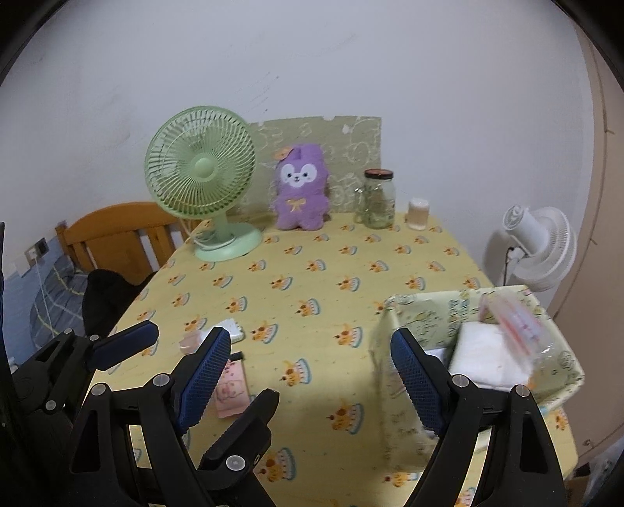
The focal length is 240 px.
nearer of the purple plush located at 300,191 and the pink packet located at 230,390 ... the pink packet
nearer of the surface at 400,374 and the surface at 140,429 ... the surface at 400,374
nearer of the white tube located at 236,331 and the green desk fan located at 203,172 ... the white tube
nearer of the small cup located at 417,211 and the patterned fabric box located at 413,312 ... the patterned fabric box
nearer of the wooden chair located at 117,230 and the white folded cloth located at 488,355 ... the white folded cloth
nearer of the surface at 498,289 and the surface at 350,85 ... the surface at 498,289
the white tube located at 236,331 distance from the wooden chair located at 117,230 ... 0.801 m
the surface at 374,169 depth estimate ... 0.559 m
